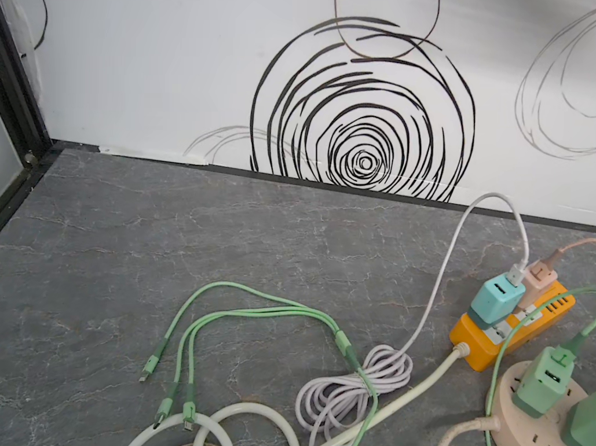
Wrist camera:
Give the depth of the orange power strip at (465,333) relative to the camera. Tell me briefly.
The orange power strip at (465,333) has a depth from the camera of 39.4 cm.
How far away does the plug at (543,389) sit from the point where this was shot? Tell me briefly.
The estimated depth of the plug at (543,389) from the camera is 31.8 cm.
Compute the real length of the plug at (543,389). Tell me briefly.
The longest measurement of the plug at (543,389) is around 6.3 cm.
